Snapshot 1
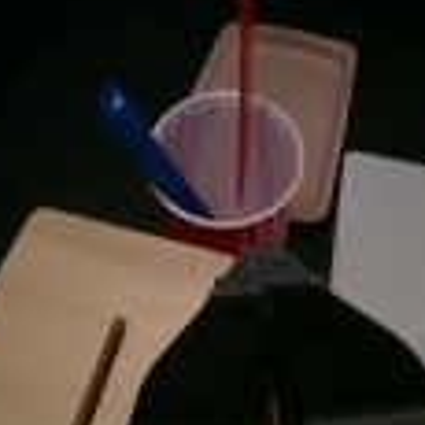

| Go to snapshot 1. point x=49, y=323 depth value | 274 mm |
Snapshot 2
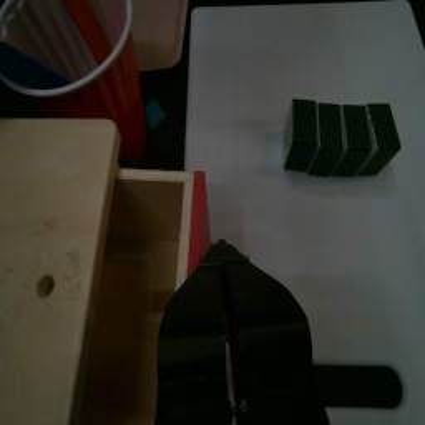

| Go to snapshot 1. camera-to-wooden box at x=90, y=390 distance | 251 mm |
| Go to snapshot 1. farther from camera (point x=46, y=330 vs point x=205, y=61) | point x=205, y=61 |
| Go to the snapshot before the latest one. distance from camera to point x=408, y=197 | 458 mm |
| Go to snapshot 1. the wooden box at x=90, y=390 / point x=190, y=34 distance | 424 mm |
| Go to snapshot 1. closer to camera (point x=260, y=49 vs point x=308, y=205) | point x=308, y=205 |
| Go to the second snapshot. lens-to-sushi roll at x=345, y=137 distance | 208 mm |
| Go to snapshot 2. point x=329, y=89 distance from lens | 273 mm |
